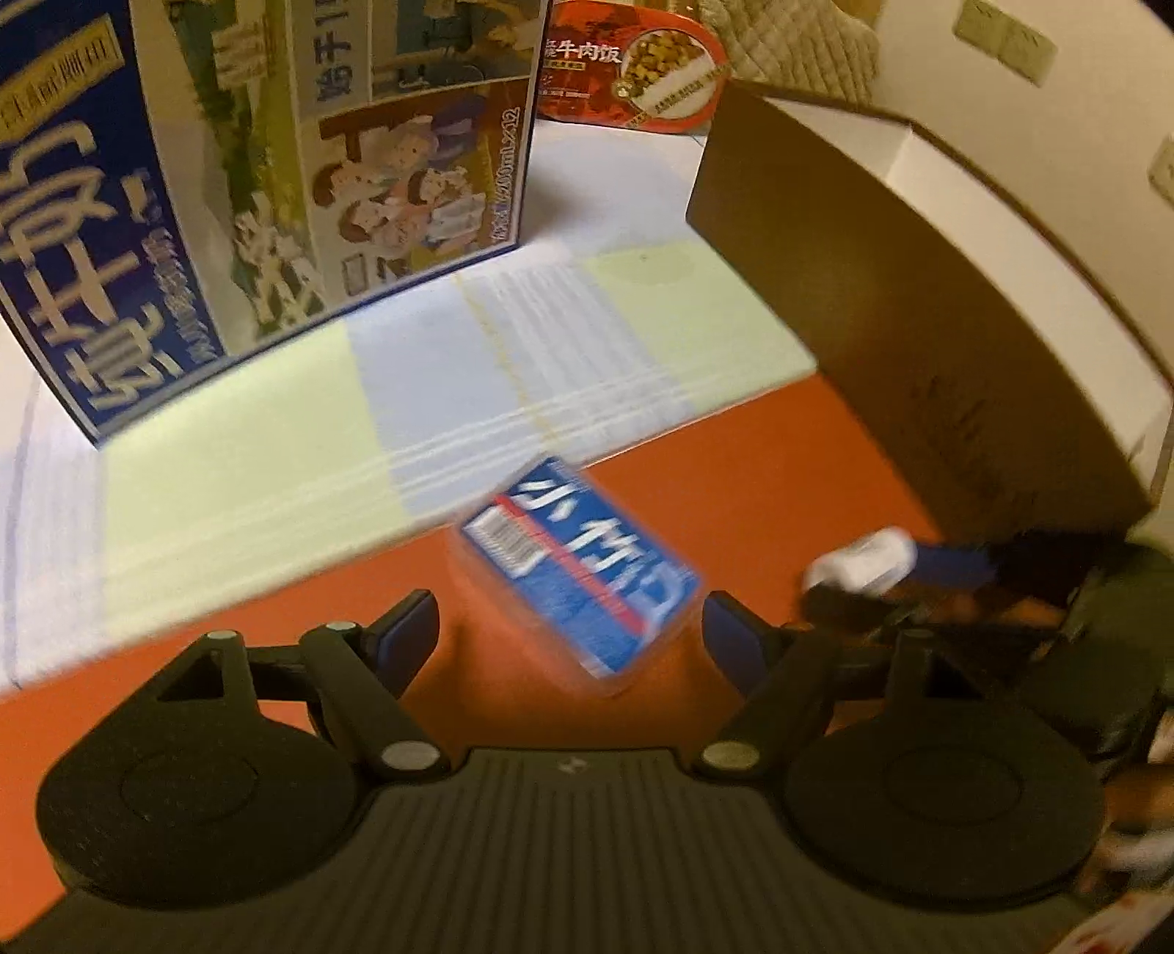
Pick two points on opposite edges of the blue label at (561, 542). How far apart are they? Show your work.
Actual size ≈ 7.1 cm
Edge pixels: (508, 489), (656, 637)
Size in the image = √((656 - 508)² + (637 - 489)²) = 209 px
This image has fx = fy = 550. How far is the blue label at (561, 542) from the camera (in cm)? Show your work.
Distance from the camera = focal length × actual size / size in the image = 550 × 7.1 / 209 = 18.7 cm
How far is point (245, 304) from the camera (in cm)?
21.9
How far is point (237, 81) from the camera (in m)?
0.137
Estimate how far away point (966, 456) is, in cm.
22.0
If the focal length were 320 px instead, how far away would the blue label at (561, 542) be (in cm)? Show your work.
Distance from the camera = focal length × actual size / size in the image = 320 × 7.1 / 209 = 10.9 cm
